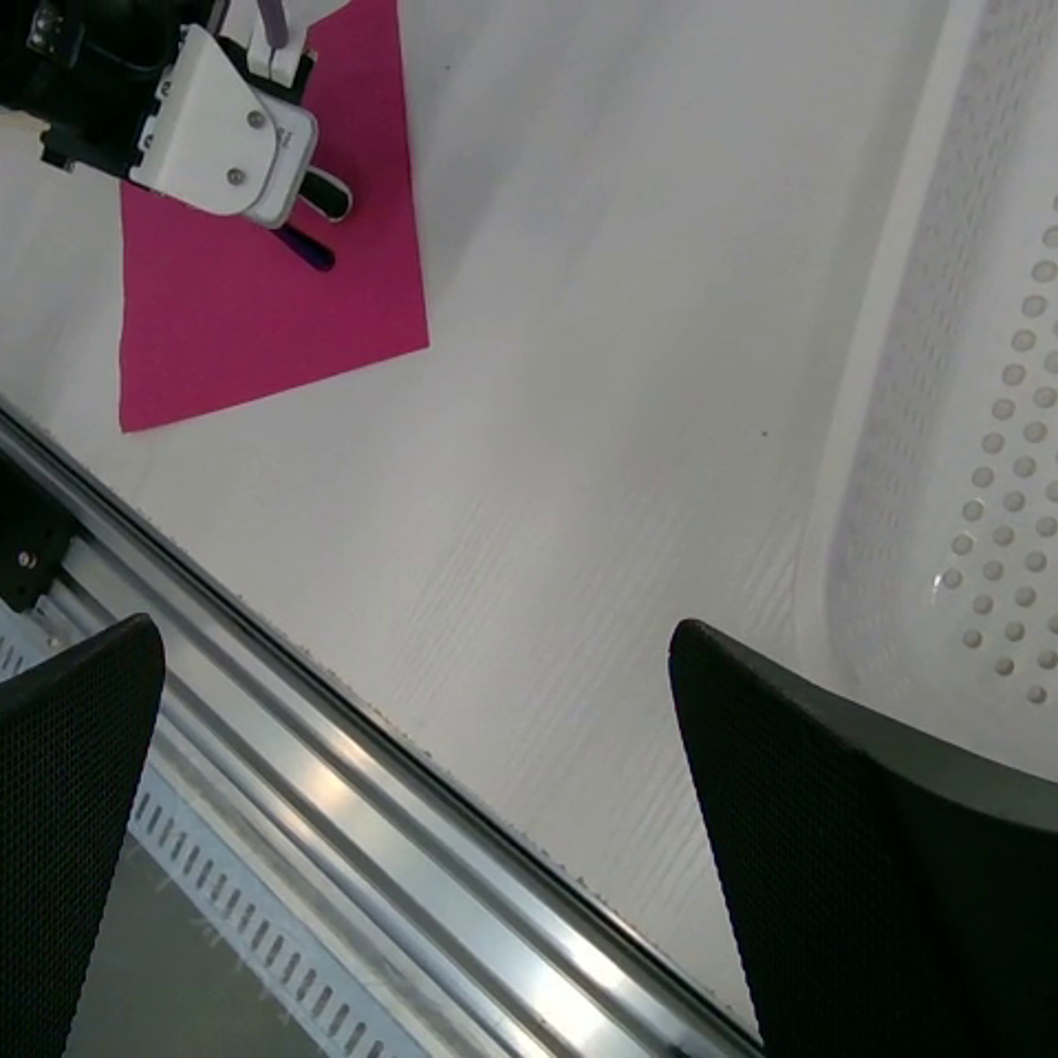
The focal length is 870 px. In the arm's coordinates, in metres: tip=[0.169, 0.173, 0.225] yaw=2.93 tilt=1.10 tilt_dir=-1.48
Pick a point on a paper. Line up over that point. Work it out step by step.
Paper: pixel (230, 318)
Going straight down, the gripper lands at: (696, 645)
Error right in the image ~ -0.241 m
Error up in the image ~ 0.175 m
Image right, in the arm's axes = (cos(yaw), sin(yaw)) = (cos(2.93), sin(2.93)) = (-0.978, 0.210)
Image up, in the arm's axes = (-sin(yaw), cos(yaw)) = (-0.210, -0.978)
Move = error right * image right + error up * image up = -0.241 * (-0.978, 0.210) + 0.175 * (-0.210, -0.978) = (0.199, -0.222) m
New position = tip + move = (0.169, 0.173) + (0.199, -0.222) = (0.368, -0.049) m
Length of the move = sqrt(0.199**2 + (-0.222)**2) = 0.298 m
Lined up before the move (within 0.02 m)? 0.298 >= 0.02, so no
